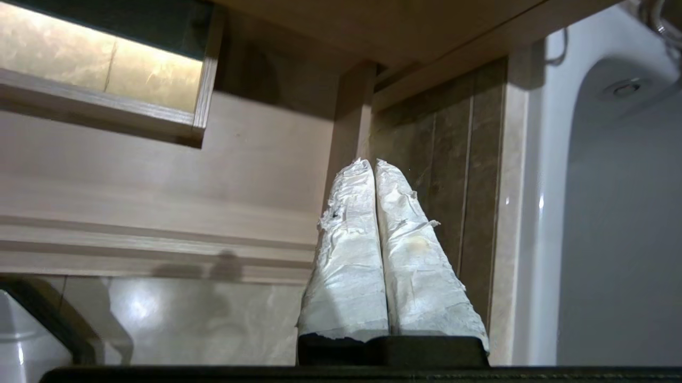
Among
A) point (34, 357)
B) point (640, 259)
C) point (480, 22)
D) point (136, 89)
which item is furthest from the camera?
point (640, 259)

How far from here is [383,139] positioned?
0.77m

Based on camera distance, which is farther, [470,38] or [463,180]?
[463,180]

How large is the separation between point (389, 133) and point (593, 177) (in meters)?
0.70

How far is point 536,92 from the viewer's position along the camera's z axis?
1.630ft

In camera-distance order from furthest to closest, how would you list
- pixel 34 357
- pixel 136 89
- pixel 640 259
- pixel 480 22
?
pixel 640 259 > pixel 136 89 > pixel 34 357 > pixel 480 22

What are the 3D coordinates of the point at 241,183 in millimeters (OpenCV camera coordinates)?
(-192, -16, 651)

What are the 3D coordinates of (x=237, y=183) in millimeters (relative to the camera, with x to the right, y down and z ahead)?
(-197, -16, 648)

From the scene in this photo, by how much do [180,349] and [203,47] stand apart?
688mm

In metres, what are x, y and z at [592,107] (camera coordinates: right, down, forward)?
(0.606, -0.207, 0.830)

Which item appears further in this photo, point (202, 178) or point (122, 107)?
point (202, 178)

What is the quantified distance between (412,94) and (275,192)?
1.069 feet

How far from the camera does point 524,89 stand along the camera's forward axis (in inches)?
19.58

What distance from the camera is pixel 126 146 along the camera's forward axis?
0.57 metres

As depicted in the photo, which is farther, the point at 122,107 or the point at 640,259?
the point at 640,259

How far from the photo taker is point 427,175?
62.3 centimetres

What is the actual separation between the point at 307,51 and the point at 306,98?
9.6cm

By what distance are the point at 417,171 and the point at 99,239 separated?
1.670 ft

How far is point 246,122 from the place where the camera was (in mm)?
658

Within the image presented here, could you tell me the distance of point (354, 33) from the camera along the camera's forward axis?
0.49 m

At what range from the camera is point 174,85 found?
62.7 cm

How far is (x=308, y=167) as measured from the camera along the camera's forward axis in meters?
0.71

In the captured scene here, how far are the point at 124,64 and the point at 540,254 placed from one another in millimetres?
737
